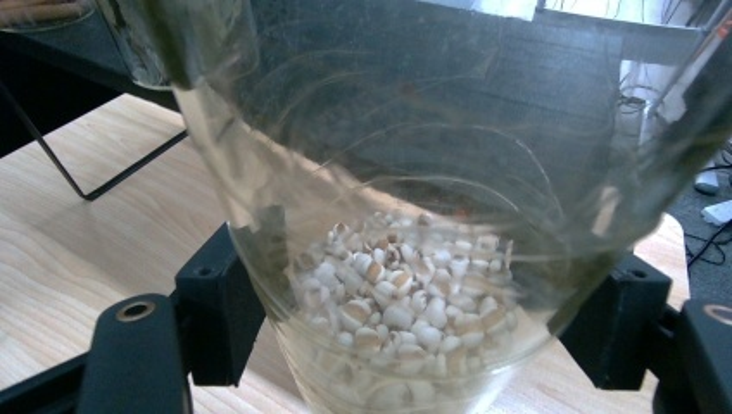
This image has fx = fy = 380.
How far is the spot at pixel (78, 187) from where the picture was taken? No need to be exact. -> 42 centimeters
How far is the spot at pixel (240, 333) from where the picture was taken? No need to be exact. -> 8 centimeters
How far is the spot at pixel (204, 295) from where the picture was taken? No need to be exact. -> 7 centimeters
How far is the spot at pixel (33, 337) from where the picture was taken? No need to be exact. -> 33 centimeters
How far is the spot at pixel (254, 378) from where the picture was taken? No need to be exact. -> 31 centimeters
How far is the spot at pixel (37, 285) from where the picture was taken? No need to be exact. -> 36 centimeters
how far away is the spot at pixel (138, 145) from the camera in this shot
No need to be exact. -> 51 centimeters
